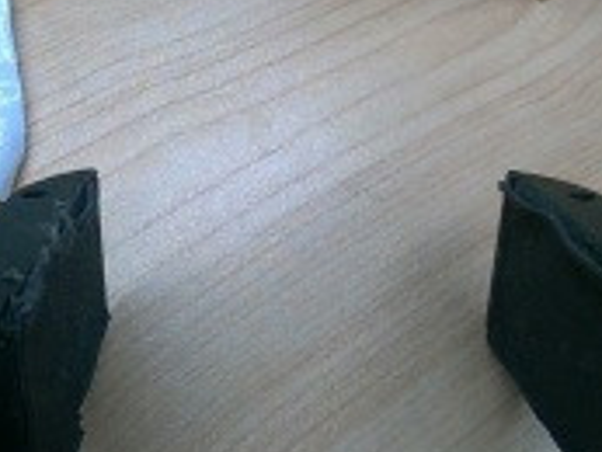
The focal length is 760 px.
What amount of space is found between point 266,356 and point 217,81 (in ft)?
0.161

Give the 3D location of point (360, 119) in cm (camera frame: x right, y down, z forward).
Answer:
(0.9, -1.7, 12.5)

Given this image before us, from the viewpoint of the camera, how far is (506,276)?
93mm

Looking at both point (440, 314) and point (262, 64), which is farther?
point (262, 64)

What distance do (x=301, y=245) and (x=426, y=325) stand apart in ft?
0.070

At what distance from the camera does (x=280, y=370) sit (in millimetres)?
102

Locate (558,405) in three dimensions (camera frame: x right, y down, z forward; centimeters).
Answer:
(2.8, 1.9, 8.3)

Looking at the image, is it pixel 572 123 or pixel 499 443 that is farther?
pixel 572 123

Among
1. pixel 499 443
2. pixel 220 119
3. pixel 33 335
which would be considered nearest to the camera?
pixel 33 335

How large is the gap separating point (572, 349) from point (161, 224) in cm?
6.0

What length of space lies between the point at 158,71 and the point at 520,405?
0.254 feet

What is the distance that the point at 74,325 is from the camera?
81 millimetres

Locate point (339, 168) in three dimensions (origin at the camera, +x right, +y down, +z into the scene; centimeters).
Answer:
(0.6, -0.9, 12.0)

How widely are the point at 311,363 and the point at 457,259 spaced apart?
0.091 feet

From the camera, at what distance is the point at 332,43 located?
5.24 inches

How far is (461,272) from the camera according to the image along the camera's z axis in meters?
0.112

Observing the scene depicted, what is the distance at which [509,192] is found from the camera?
92 mm

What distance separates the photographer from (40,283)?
0.228 ft

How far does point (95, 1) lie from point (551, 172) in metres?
0.083

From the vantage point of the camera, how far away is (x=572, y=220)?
0.268 ft

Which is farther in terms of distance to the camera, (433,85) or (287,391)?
(433,85)

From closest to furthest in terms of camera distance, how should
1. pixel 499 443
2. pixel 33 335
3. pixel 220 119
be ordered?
pixel 33 335 < pixel 499 443 < pixel 220 119

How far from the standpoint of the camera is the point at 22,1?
133 mm
